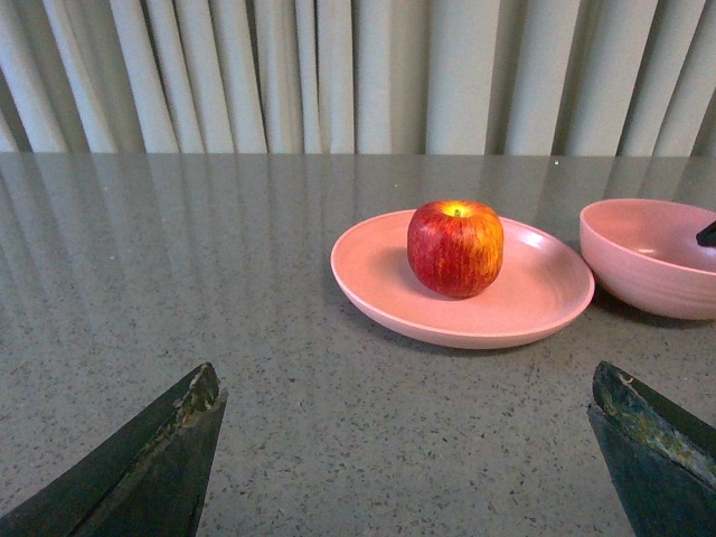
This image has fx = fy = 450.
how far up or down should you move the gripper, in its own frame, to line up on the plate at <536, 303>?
down by 4.3 in

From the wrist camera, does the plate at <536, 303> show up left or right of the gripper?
right

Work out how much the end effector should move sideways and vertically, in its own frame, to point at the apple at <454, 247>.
right by 2.2 in; down by 2.5 in

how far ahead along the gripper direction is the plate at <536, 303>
7.6 in

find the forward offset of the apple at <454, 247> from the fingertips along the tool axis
7.4 in

